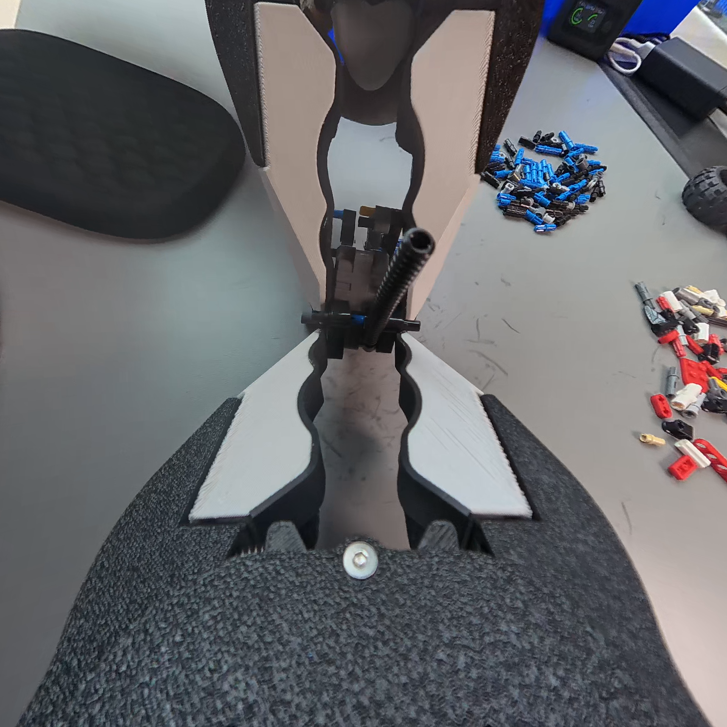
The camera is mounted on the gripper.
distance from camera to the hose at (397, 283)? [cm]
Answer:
Maybe 8.2 centimetres.
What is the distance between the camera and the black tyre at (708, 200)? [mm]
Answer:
Estimated at 271 millimetres.
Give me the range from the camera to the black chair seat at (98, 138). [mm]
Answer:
That's 178 millimetres.
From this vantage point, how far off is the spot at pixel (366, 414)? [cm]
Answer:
Around 16.5 centimetres.
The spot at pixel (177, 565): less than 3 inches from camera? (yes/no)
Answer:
Yes
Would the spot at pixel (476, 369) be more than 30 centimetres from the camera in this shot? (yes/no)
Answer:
No
